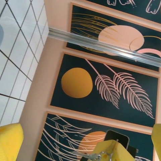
Alignment to the key at (94, 156), two components please: lateral and vertical.
(1) 9 mm to the right, 67 mm down
(2) 9 mm to the right, 67 mm up
-> 1
